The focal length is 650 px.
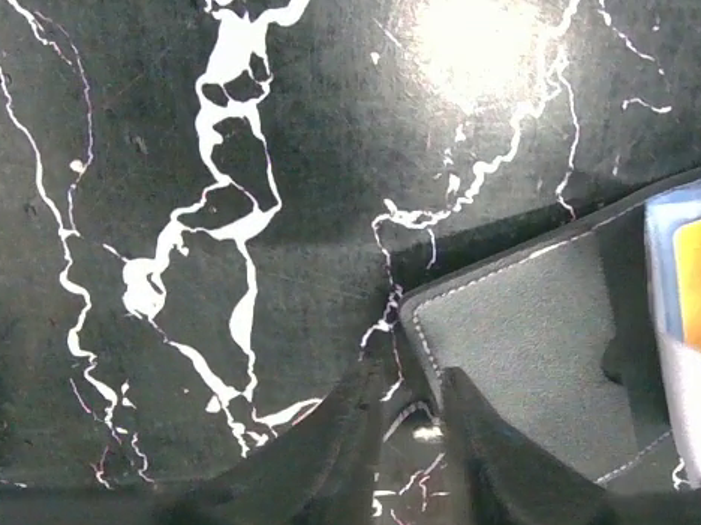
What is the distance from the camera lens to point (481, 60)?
151 mm

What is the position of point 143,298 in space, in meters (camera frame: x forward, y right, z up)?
(0.185, -0.057, -0.010)

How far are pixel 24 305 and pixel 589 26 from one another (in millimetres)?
162

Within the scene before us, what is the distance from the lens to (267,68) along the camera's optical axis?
0.150m

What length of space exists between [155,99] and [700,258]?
14.5 cm

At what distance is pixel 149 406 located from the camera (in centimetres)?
21.0

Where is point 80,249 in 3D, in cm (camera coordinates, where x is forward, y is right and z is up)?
(17.5, -6.9, 0.3)

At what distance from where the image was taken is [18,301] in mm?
183

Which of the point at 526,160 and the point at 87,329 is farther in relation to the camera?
the point at 87,329

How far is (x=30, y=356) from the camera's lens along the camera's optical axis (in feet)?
0.639

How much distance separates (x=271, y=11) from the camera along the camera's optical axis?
5.62 inches

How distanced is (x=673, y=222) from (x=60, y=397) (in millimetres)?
187

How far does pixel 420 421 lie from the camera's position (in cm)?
21.5

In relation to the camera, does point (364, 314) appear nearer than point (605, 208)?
No

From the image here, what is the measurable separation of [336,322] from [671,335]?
0.100 metres

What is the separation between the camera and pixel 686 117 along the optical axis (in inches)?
6.35

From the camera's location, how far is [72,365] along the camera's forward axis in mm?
198

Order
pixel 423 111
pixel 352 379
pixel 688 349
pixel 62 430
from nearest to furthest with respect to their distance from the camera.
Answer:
pixel 352 379
pixel 423 111
pixel 688 349
pixel 62 430

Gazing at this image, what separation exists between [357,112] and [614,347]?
10.9cm

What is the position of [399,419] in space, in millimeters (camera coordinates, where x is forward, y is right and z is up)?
(218, 17, -54)

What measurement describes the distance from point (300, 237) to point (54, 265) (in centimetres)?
6.4

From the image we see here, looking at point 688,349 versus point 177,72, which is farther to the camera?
point 688,349

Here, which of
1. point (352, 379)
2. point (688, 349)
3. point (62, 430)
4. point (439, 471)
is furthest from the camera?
point (439, 471)
